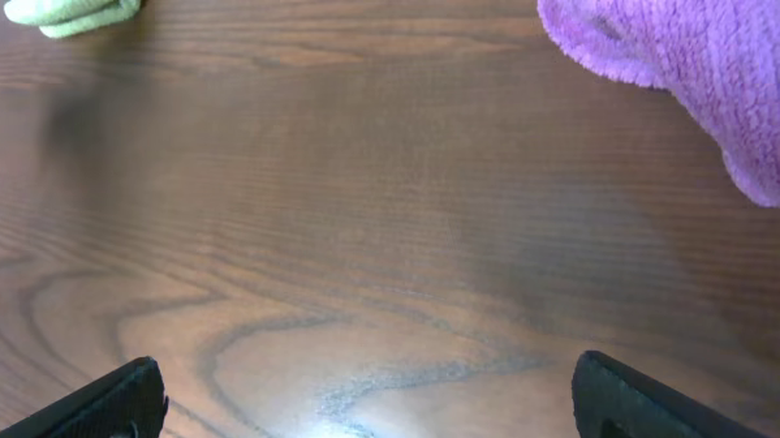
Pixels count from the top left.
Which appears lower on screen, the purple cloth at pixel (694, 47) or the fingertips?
the fingertips
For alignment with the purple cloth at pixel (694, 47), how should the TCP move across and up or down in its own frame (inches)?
right: 4.8 and up: 2.7
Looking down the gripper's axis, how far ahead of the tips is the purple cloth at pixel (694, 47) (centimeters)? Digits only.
9.7
